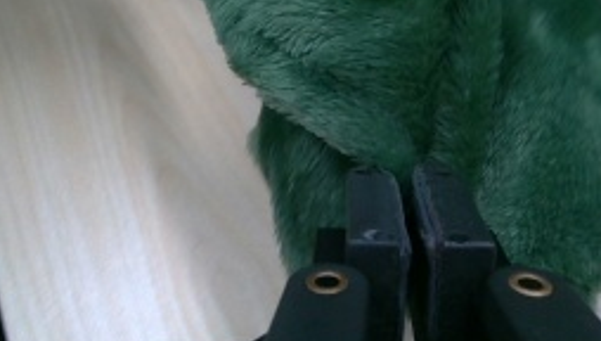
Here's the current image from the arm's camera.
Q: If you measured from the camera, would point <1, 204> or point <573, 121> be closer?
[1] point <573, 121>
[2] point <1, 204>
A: [1] point <573, 121>
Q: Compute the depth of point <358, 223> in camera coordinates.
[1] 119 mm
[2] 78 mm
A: [2] 78 mm
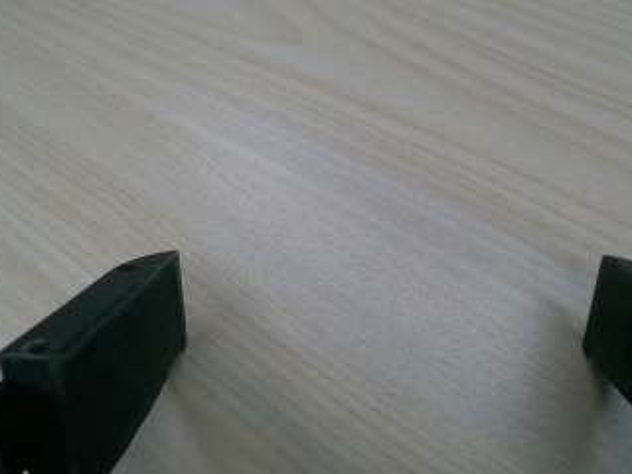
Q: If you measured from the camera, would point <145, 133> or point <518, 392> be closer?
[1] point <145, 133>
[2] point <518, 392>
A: [2] point <518, 392>
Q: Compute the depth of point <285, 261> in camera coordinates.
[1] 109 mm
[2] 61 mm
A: [1] 109 mm
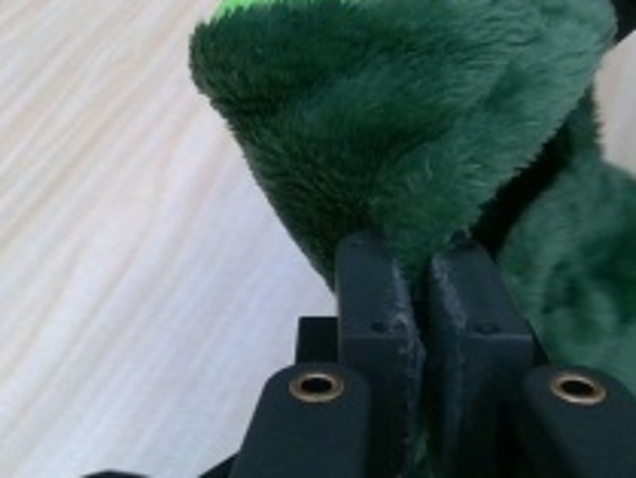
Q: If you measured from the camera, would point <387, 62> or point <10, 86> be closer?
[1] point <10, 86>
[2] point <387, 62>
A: [2] point <387, 62>
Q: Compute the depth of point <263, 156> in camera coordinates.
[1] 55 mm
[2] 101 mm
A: [2] 101 mm
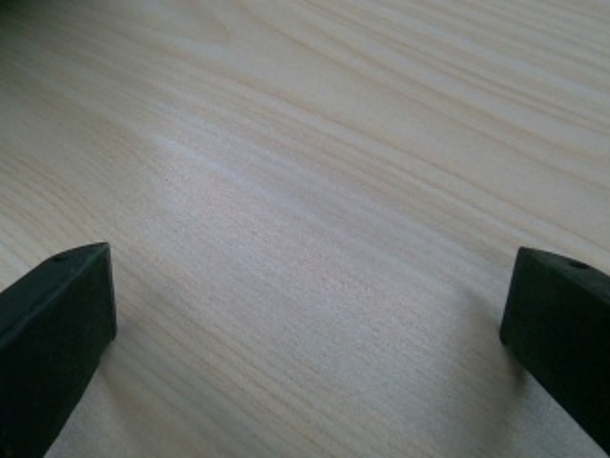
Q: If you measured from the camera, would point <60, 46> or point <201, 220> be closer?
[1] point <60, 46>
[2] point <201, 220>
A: [2] point <201, 220>
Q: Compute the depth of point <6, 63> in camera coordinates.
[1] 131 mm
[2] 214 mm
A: [1] 131 mm
